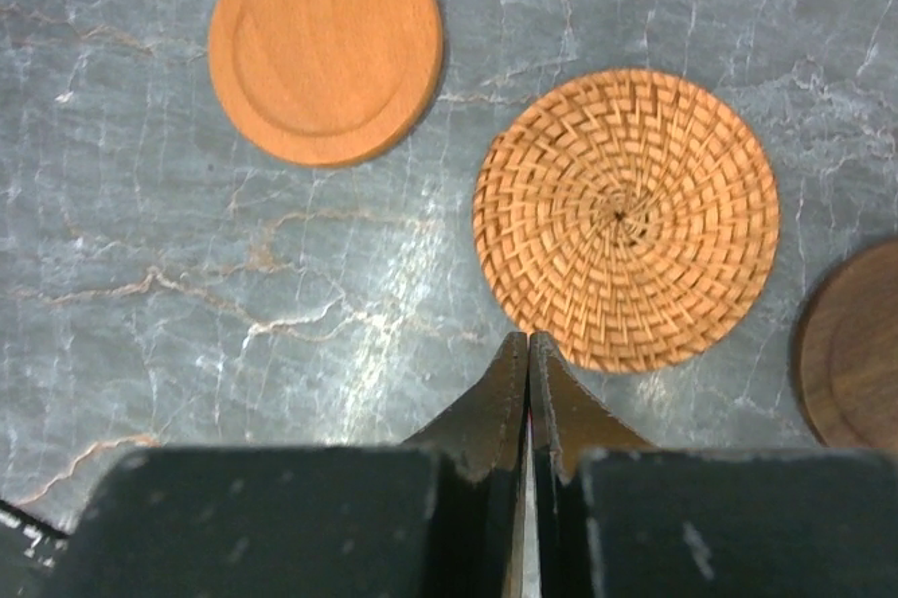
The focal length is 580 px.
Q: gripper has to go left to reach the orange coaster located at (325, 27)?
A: Yes
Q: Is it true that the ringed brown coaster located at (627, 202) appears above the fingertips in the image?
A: Yes
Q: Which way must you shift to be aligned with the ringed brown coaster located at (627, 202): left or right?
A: right
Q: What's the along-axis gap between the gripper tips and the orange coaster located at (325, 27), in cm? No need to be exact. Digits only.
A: 13
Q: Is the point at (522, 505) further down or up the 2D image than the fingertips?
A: Down
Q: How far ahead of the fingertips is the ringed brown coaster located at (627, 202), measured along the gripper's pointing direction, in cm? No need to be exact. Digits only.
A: 7
